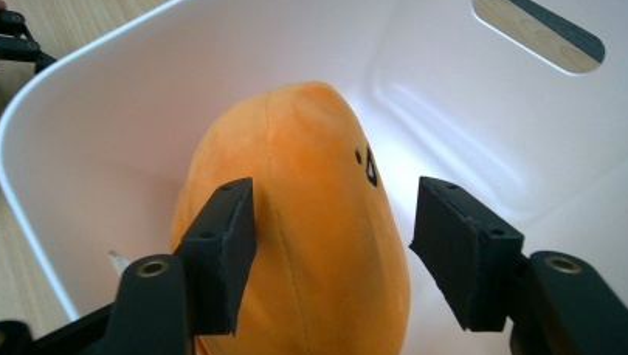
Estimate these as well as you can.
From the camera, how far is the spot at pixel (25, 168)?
Approx. 11.1 cm
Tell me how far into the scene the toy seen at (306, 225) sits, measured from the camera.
Approx. 9.2 cm
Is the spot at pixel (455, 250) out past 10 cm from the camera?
No
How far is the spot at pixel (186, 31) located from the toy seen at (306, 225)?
Approx. 10.9 cm
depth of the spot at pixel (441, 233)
Approx. 8.8 cm
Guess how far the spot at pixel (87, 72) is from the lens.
Approx. 12.6 cm
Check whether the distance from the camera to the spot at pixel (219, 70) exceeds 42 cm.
No
